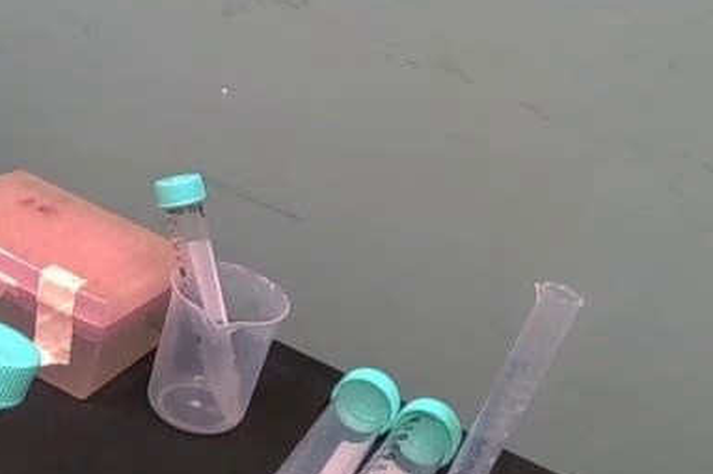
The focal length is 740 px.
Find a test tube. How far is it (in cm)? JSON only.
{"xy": [324, 461], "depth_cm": 34.3}
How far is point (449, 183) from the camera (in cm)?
62.9
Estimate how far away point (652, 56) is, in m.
0.545
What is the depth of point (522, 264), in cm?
63.1
